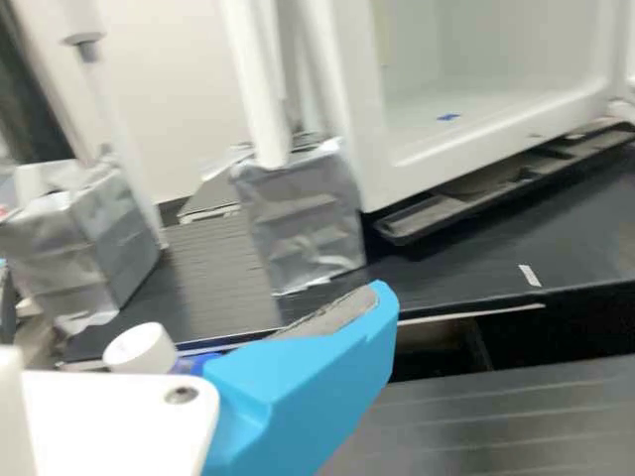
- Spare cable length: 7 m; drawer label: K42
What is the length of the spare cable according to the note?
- 7 m
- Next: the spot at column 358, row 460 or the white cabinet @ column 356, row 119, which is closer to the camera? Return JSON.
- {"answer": "spot at column 358, row 460"}
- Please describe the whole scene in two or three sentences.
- A blue gripper finger with a grey pad and a white gripper part are in the foreground, in front of a black surface. On that surface stand blocks wrapped in silvery-grey tape with white poles rising from them, next to a white, open-fronted box-like cabinet. The picture is somewhat blurry, and a pale wall is visible behind.
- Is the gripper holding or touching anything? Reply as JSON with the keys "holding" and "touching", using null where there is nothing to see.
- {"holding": null, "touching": null}
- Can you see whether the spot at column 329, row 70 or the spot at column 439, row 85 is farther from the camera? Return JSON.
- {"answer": "spot at column 439, row 85"}
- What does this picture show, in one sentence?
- It shows a blue and white gripper in front of a black surface with an open white cabinet and grey tape-wrapped blocks supporting white poles.
